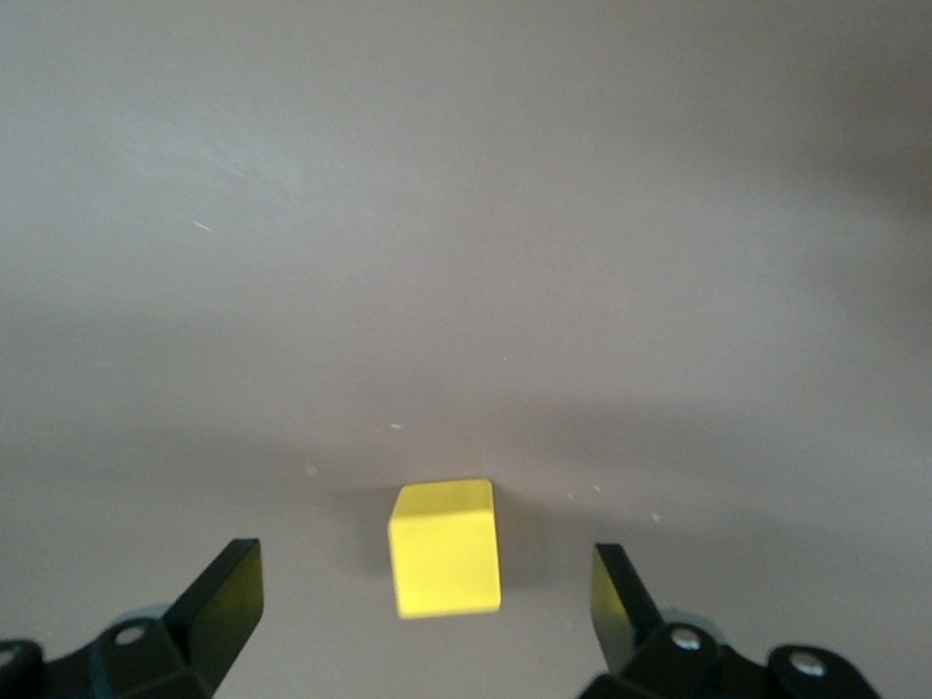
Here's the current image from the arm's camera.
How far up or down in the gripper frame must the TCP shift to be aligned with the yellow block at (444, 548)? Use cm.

down: 4.4 cm

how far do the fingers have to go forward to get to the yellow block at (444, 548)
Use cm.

9.6 cm

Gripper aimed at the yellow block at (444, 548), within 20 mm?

no

